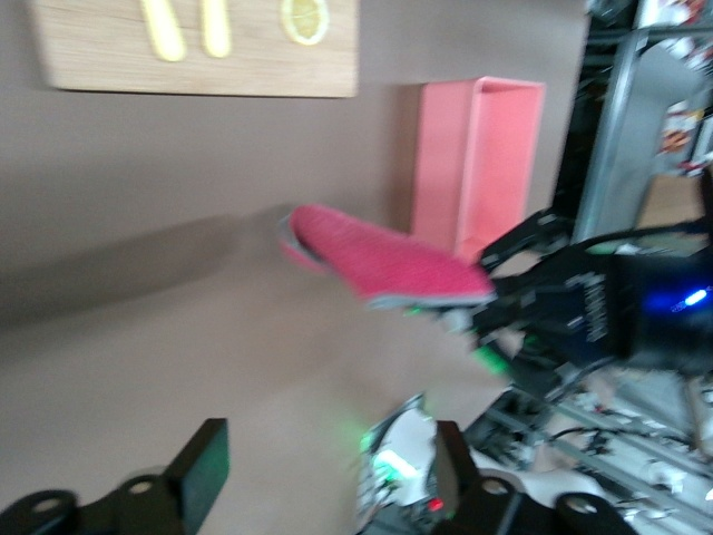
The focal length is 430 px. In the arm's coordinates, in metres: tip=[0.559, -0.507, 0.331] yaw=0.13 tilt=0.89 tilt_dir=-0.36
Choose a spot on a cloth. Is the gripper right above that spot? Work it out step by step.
Cloth: pixel (384, 262)
Spot straight below the gripper: (59, 231)
Gap right in the picture ≈ 0.152 m
Gap up in the picture ≈ -0.013 m
Picture right, in the arm's axes = (cos(yaw), sin(yaw)) = (cos(0.13), sin(0.13)) = (0.992, 0.130)
Picture up, in the arm's axes = (-sin(yaw), cos(yaw)) = (-0.130, 0.992)
Move = gap right × picture right + gap up × picture up = 0.152 × (0.992, 0.130) + (-0.013) × (-0.130, 0.992) = (0.152, 0.007) m
Target = tip + move = (0.559, -0.507) + (0.152, 0.007) = (0.711, -0.500) m
Length of the move = √(0.152² + 0.007²) = 0.152 m
Lined up (within 0.02 m)? 0.152 ≥ 0.02, so no
